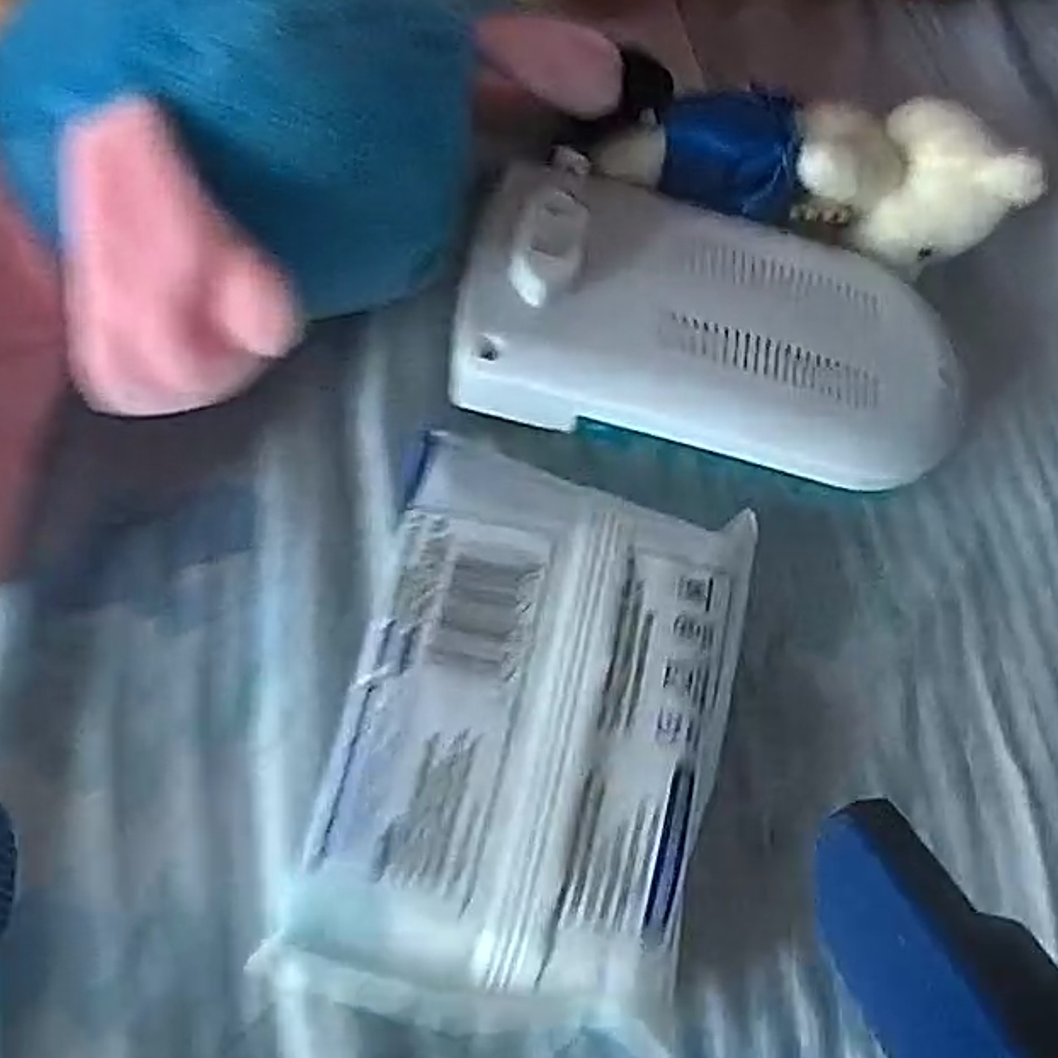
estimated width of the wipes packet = 6.7cm
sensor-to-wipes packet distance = 18.1cm
